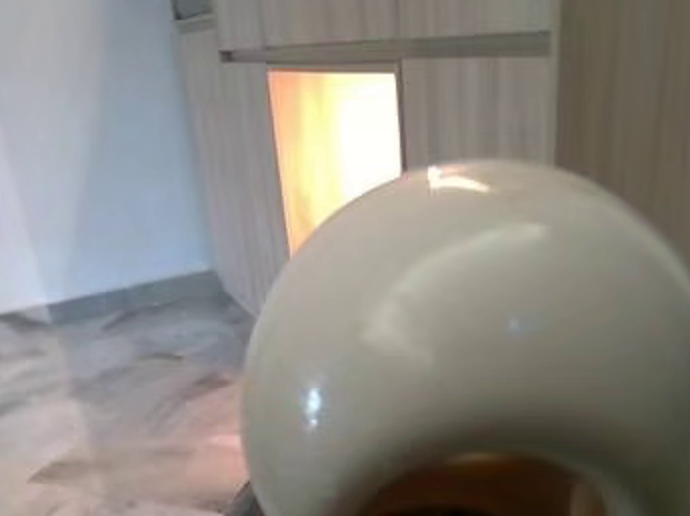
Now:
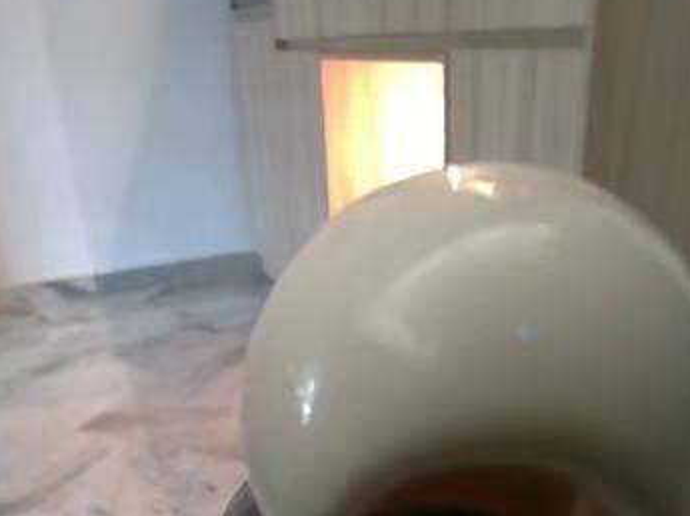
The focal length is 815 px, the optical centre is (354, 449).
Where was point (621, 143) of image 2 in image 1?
[595, 157]
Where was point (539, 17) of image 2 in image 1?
[496, 21]
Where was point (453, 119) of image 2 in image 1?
[409, 133]
